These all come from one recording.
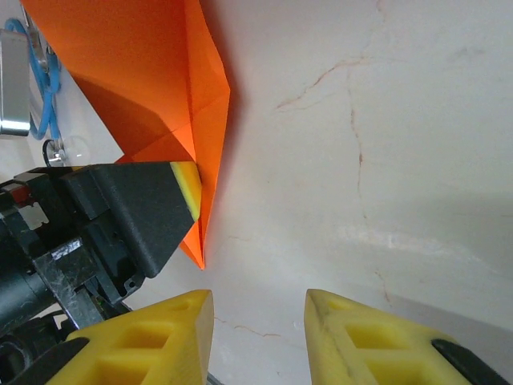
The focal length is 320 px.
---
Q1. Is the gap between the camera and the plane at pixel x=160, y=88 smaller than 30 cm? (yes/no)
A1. Yes.

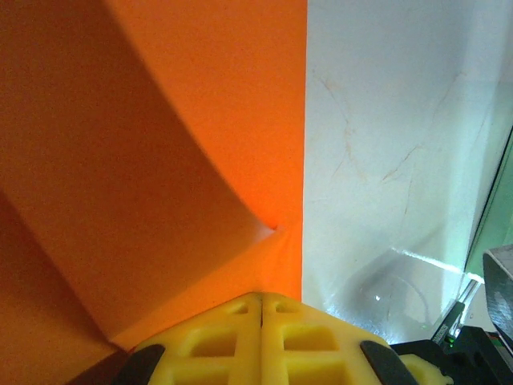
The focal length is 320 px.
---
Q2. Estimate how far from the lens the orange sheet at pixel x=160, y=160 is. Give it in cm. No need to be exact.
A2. 6

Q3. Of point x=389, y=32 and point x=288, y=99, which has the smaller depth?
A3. point x=288, y=99

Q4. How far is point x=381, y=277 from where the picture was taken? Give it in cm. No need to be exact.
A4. 17

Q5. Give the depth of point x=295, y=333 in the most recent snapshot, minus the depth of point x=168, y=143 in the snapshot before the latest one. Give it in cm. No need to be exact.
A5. -11

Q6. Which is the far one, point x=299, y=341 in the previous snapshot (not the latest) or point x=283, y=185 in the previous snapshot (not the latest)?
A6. point x=299, y=341 in the previous snapshot (not the latest)

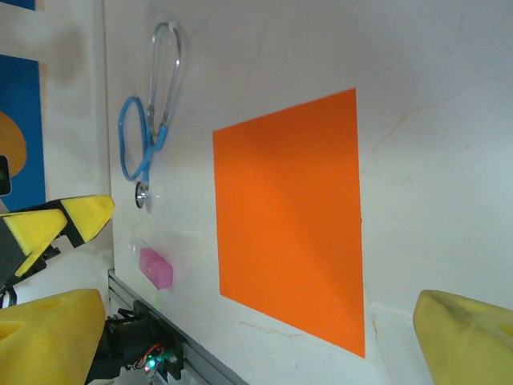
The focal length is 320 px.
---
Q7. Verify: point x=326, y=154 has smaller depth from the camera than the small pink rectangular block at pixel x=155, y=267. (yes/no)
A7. Yes.

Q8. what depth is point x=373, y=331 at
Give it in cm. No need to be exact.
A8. 22

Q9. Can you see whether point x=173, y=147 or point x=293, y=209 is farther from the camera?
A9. point x=173, y=147

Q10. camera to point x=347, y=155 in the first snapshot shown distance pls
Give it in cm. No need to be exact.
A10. 12

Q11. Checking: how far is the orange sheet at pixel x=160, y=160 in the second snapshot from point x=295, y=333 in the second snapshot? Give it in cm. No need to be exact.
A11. 5

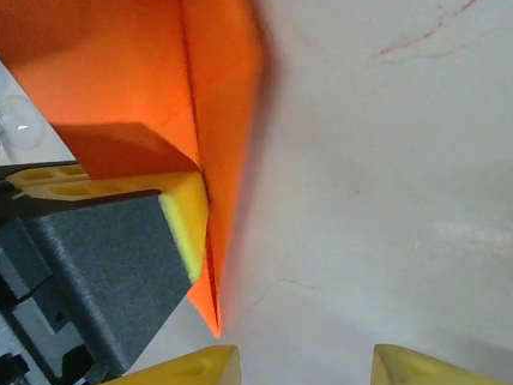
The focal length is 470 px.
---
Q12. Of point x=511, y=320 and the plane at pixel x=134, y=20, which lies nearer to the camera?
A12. point x=511, y=320

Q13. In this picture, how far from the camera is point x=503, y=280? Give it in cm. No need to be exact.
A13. 10

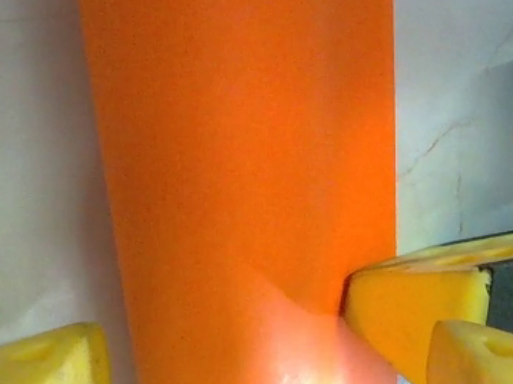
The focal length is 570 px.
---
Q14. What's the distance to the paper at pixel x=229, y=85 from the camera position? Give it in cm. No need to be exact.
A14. 11

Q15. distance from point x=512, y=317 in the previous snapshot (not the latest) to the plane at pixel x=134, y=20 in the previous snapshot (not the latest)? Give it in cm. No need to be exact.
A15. 13

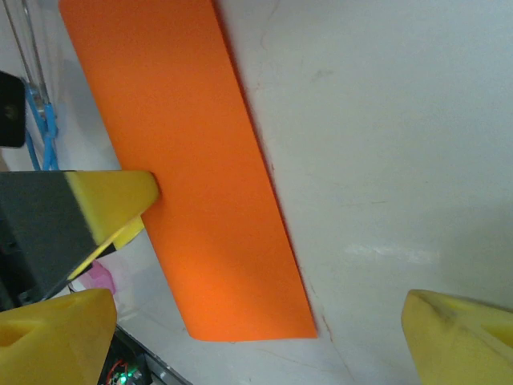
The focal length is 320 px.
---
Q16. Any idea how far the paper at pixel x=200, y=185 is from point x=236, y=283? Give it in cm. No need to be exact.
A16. 5

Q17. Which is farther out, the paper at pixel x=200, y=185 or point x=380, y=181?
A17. paper at pixel x=200, y=185

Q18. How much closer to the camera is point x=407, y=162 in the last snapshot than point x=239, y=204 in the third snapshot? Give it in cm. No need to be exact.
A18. 25

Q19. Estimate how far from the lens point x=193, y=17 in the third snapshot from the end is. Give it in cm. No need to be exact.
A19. 14

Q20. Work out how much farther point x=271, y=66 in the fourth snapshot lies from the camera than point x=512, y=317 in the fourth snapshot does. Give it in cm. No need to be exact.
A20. 3

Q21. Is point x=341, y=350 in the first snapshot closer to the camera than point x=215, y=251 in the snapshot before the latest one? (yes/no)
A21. Yes.

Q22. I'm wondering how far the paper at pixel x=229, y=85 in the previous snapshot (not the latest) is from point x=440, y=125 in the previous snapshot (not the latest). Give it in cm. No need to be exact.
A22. 8

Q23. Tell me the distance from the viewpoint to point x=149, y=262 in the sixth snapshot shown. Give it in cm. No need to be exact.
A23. 29

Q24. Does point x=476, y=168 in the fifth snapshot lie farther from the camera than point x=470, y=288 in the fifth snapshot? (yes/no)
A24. Yes.

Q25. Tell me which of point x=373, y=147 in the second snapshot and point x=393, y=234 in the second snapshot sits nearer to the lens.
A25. point x=373, y=147 in the second snapshot

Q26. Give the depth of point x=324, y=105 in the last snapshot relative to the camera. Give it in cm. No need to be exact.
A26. 11

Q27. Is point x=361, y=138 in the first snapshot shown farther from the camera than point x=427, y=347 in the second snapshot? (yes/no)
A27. No.

